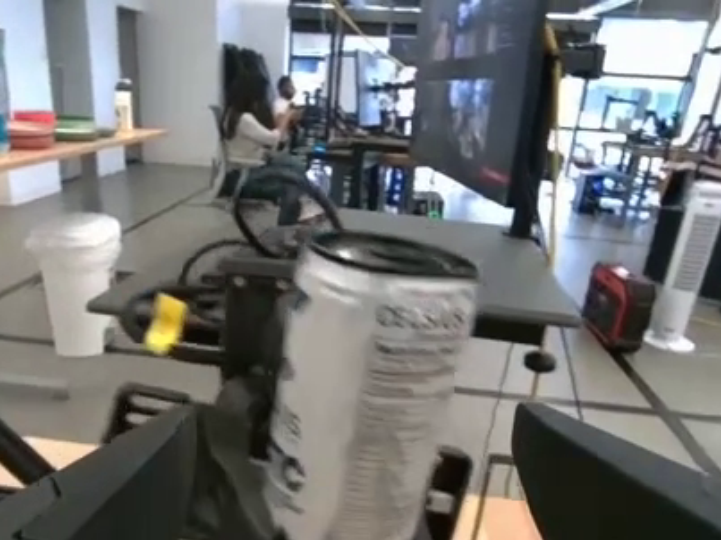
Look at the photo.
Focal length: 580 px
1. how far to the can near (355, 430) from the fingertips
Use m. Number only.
0.07
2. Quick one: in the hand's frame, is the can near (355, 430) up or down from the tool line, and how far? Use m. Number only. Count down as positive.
0.04
